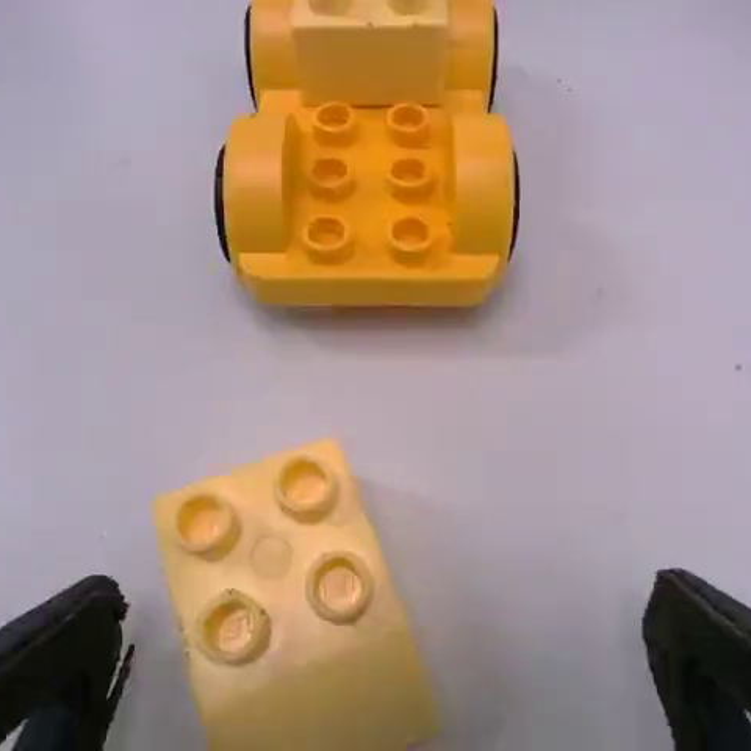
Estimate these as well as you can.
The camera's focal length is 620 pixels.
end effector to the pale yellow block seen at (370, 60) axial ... 77 mm
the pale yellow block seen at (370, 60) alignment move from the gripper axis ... left 4 mm / up 78 mm
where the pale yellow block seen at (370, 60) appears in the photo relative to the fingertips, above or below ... above
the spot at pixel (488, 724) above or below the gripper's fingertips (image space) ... below
